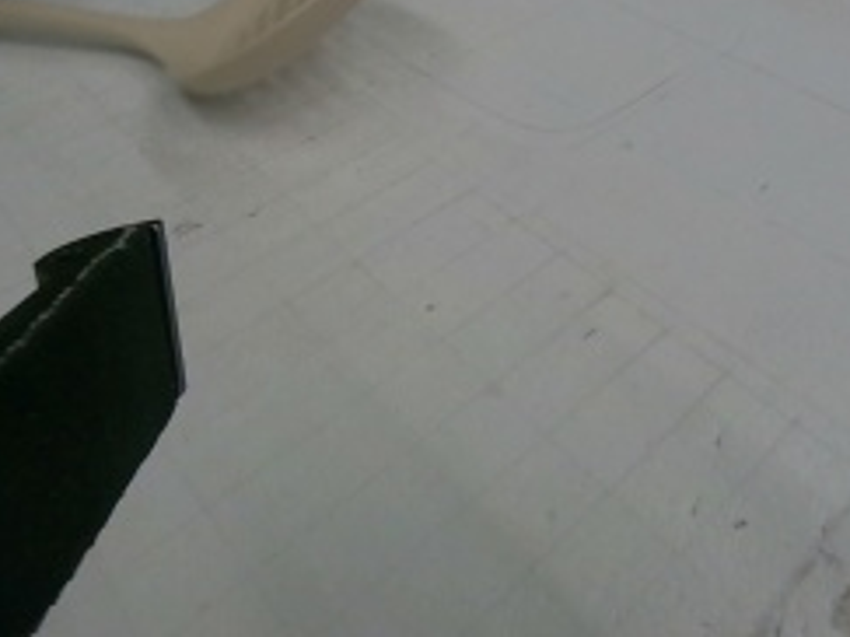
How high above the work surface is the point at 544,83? It's 0 millimeters up.
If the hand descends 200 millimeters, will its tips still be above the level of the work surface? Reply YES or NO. NO.
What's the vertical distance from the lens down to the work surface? It's 168 millimeters up.
